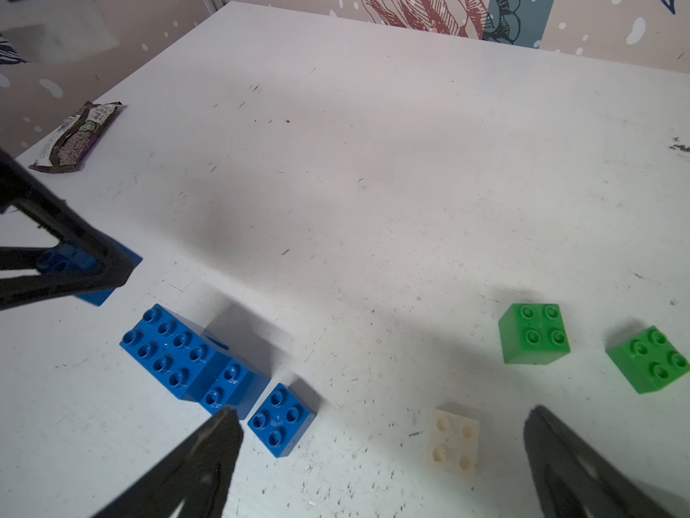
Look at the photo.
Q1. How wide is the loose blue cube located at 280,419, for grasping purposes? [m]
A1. 0.034 m

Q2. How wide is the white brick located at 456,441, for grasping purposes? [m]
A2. 0.032 m

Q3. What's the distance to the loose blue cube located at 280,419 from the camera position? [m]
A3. 0.200 m

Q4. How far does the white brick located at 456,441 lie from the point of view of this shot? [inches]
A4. 7.3 in

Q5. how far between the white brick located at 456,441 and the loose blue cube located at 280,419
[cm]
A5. 11.9 cm

